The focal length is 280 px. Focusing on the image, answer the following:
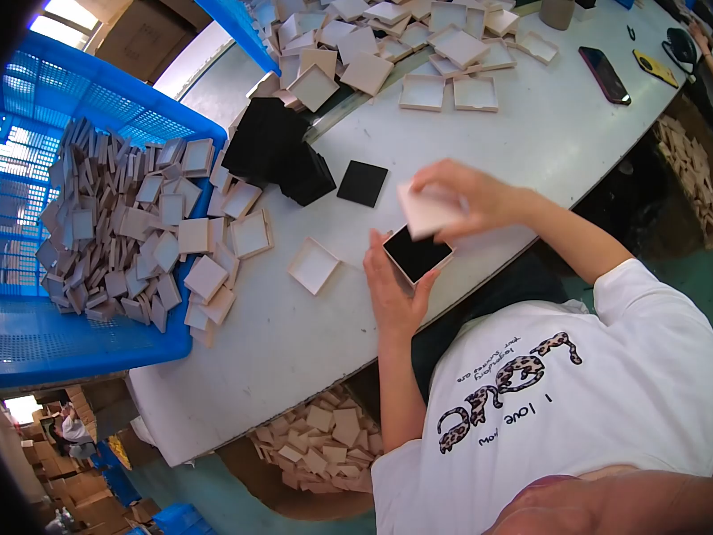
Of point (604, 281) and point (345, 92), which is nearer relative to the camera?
point (604, 281)

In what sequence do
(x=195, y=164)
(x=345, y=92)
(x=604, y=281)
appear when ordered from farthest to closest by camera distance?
1. (x=195, y=164)
2. (x=345, y=92)
3. (x=604, y=281)

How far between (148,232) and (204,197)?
0.183m

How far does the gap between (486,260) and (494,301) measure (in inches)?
4.87

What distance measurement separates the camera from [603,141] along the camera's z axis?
0.323 m

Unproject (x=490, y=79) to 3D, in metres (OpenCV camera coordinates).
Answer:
(0.245, -0.363, 0.390)

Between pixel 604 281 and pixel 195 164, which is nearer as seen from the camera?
pixel 604 281

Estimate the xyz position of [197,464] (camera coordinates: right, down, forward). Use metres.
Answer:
(-1.329, 1.559, 1.508)

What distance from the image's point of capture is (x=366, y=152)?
0.462 m

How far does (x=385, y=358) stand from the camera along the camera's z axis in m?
0.401

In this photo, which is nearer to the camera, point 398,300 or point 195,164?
point 398,300

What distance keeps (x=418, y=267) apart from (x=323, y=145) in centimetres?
29.6

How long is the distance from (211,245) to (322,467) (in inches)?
30.28

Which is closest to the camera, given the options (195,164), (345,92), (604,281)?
(604,281)

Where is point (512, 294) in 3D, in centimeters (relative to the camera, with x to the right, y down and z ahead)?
(30.7, 5.3, 48.1)

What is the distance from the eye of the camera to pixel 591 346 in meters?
0.189

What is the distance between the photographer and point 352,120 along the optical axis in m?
0.474

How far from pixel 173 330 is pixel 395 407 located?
56.2 centimetres

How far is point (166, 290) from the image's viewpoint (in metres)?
0.557

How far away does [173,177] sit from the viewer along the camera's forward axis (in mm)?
549

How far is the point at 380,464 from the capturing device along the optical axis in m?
0.359

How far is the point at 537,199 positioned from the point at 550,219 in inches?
1.29

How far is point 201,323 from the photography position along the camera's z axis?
0.531 meters
